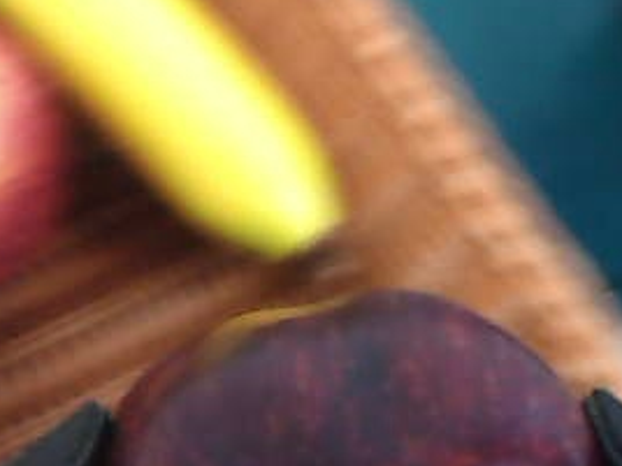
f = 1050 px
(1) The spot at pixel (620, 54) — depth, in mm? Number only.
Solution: 335
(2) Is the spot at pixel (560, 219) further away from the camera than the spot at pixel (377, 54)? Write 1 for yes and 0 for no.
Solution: 1
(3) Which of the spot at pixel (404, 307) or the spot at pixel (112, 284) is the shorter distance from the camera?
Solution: spot at pixel (404, 307)
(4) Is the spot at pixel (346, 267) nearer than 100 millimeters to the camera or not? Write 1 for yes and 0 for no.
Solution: 0
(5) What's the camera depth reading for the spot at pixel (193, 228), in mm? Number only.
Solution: 298
